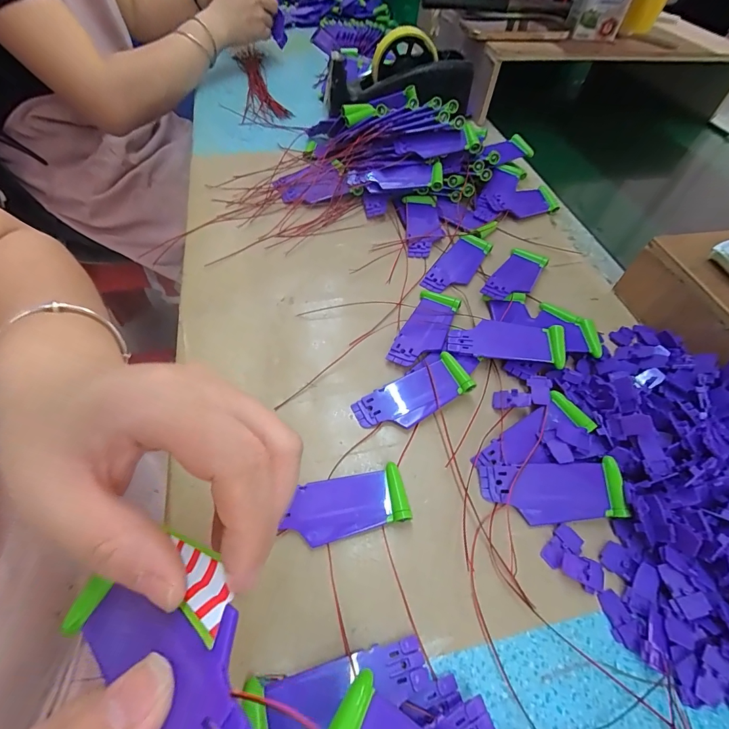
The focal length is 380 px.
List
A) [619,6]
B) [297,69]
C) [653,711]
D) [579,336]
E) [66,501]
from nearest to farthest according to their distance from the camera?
1. [66,501]
2. [653,711]
3. [579,336]
4. [619,6]
5. [297,69]

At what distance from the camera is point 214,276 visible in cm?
36.2

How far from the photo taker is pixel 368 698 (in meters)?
0.167

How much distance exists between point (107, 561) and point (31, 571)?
151mm

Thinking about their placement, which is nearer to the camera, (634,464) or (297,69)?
(634,464)

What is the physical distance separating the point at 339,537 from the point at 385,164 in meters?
0.384

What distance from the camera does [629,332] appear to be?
337 mm

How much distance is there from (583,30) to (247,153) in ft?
1.703

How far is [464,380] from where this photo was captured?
28.6 cm

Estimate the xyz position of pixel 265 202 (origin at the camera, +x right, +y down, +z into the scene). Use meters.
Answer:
(-0.111, -0.182, 0.429)

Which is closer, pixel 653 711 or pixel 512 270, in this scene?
pixel 653 711

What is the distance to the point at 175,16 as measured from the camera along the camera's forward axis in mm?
691

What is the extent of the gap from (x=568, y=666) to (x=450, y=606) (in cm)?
6.5

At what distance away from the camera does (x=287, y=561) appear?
0.744 feet

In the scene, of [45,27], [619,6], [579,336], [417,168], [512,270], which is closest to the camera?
[579,336]

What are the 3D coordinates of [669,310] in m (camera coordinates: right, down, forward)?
(0.260, -0.046, 0.325)

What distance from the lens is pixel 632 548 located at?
0.235m

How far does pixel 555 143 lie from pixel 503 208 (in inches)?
9.35

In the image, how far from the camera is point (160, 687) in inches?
4.03

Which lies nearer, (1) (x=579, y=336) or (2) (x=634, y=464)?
(2) (x=634, y=464)

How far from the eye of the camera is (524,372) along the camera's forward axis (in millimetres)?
303

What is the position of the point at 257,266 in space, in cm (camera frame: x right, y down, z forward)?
(-10.5, -9.6, 37.2)

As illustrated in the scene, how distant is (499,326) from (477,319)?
2.2cm
